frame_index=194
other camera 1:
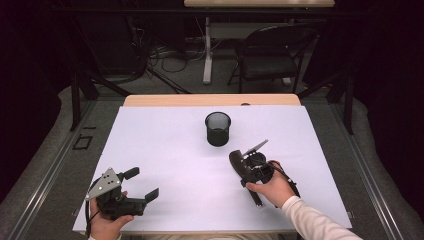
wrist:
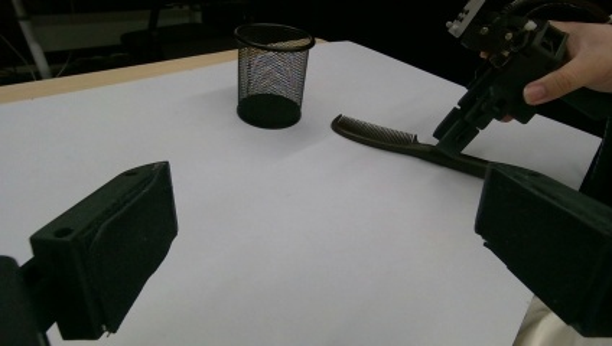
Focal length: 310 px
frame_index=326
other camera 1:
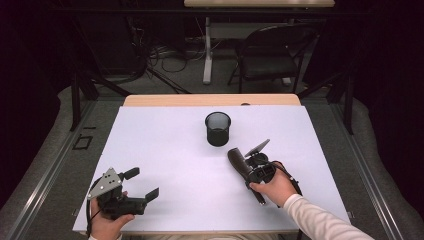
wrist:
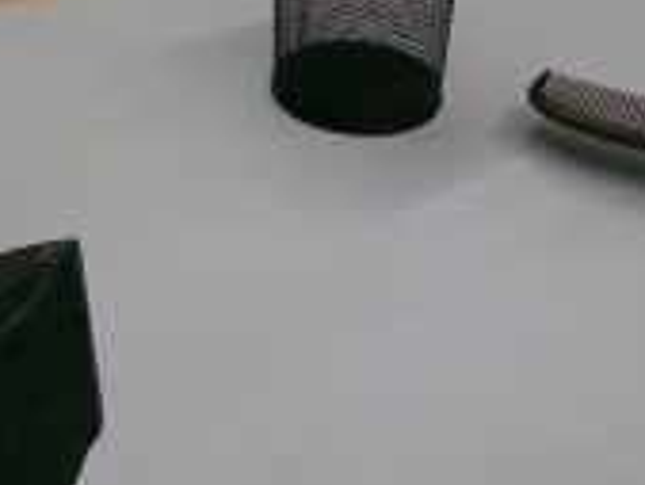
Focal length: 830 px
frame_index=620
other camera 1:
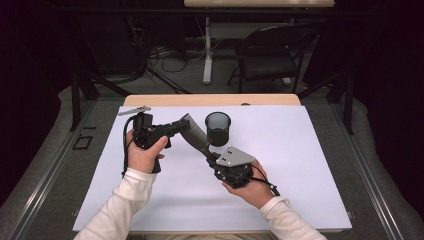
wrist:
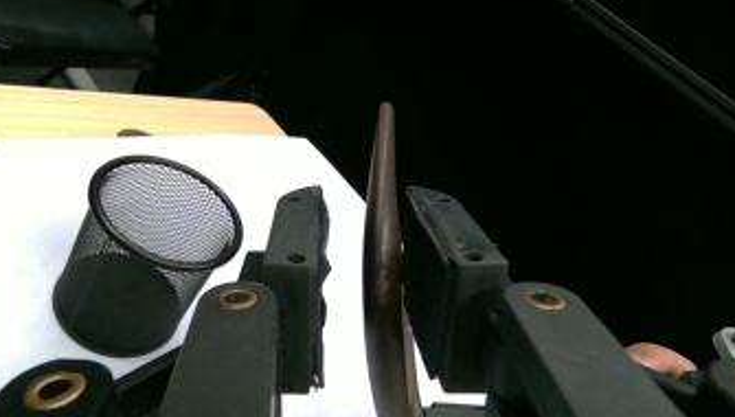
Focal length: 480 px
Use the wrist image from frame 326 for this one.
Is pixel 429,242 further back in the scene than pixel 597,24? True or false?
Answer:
False
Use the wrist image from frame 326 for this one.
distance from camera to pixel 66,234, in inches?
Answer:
12.5
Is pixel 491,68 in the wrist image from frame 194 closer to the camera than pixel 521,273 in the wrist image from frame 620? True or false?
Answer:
True
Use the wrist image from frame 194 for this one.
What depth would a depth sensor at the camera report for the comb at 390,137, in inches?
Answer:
15.4
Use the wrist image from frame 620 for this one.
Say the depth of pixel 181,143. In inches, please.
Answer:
19.1
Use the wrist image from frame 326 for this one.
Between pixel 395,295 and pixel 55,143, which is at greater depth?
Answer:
pixel 55,143
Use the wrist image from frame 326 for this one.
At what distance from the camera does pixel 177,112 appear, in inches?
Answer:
15.3
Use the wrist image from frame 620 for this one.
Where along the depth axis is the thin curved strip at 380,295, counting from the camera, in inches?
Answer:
3.6
